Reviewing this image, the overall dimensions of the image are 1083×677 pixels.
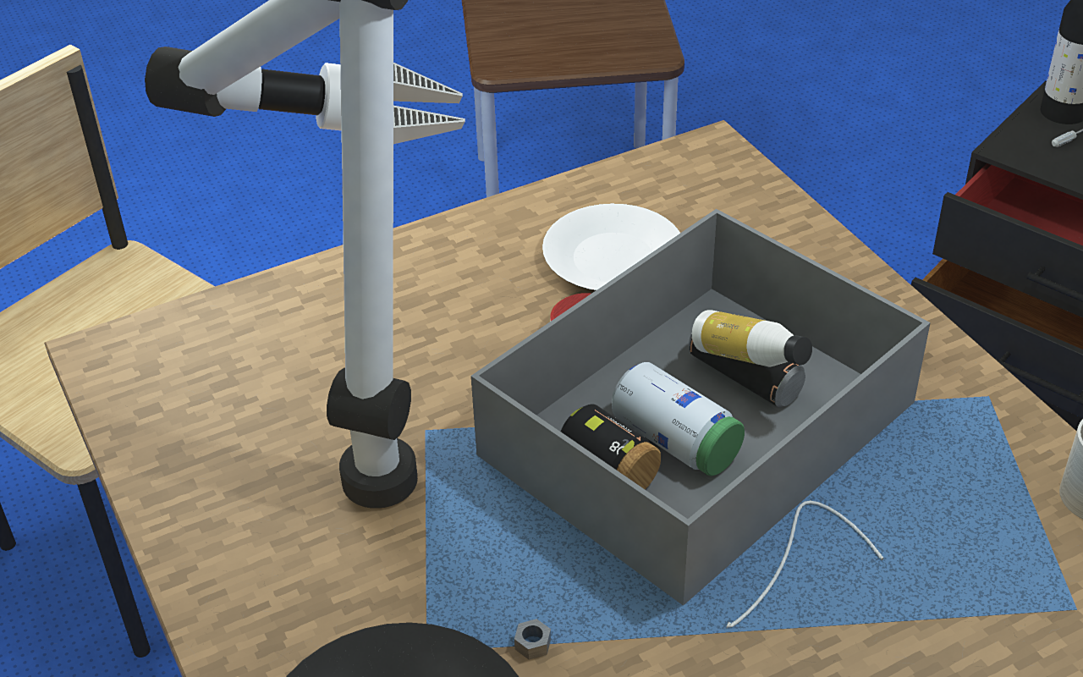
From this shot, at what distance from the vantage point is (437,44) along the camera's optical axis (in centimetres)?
401.4

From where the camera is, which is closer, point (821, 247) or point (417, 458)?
point (417, 458)

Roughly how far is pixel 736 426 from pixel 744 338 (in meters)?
0.098

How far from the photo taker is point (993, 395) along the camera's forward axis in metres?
1.698

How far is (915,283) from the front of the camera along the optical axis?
2408 mm

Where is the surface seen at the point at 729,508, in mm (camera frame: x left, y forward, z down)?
(-184, 1456, 166)

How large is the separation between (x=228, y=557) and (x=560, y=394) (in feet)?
1.358

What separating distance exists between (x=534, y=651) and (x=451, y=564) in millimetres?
146

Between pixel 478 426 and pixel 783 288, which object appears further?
pixel 783 288

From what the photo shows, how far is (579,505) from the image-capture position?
5.037 ft

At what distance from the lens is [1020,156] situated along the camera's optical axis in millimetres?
2412

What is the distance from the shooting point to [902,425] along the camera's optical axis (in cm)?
166.6

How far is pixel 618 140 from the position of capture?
3654 mm

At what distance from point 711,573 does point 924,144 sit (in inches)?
92.70

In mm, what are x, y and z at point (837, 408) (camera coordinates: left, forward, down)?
(-304, 1535, 72)

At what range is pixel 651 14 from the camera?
3196mm

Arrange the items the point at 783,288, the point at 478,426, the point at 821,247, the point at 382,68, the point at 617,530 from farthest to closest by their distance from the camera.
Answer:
the point at 821,247
the point at 783,288
the point at 478,426
the point at 617,530
the point at 382,68
